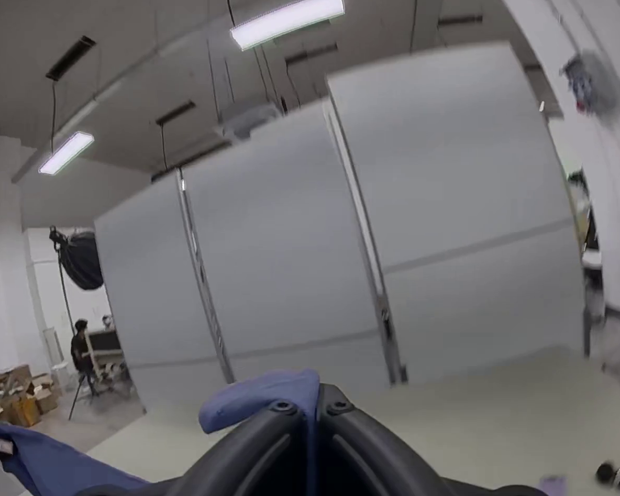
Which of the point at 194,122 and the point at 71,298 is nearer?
the point at 71,298

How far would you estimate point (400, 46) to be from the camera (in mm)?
6128

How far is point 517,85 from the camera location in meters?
1.295

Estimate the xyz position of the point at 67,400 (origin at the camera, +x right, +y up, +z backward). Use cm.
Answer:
(-342.4, -208.7, -289.1)

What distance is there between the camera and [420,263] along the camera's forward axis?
1459 millimetres

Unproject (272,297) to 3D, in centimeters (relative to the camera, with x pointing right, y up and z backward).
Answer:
(-21.3, -28.1, -166.3)

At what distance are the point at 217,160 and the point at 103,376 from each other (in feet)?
13.287

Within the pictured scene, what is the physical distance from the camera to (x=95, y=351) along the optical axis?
141.94 inches

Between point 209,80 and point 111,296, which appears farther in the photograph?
point 209,80

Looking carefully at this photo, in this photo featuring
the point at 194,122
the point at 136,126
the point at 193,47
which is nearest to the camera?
the point at 193,47

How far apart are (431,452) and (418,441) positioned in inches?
2.78

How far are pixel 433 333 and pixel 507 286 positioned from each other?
47.7 cm

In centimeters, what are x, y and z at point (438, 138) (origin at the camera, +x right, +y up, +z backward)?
(67.3, 58.8, -142.3)

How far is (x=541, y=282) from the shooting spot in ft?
4.265

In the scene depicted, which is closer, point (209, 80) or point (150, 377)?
point (150, 377)

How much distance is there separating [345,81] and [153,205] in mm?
1458

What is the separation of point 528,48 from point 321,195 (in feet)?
26.572

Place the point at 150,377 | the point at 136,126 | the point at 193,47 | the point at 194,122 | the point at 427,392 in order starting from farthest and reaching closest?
the point at 194,122, the point at 136,126, the point at 193,47, the point at 150,377, the point at 427,392

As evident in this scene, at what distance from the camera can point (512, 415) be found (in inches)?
25.56

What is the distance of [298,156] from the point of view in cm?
161.5

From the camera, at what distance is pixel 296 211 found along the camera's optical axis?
162.3cm

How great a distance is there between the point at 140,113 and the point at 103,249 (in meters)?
5.823

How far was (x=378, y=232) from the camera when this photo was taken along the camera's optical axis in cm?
150.6
